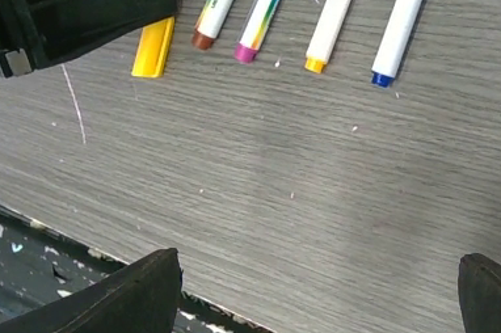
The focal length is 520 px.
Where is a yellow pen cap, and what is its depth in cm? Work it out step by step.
Location: (155, 41)
Endpoints: (146, 76), (160, 21)
Size in pixels = √((160 − 146)² + (76 − 21)²) = 57 px
Real size ≈ 2.9 cm
Distance from the camera = focal length × real size / size in pixels = 520 × 2.9 / 57 = 26.5 cm
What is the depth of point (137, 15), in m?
0.240
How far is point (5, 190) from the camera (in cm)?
35.4
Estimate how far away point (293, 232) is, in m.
0.244
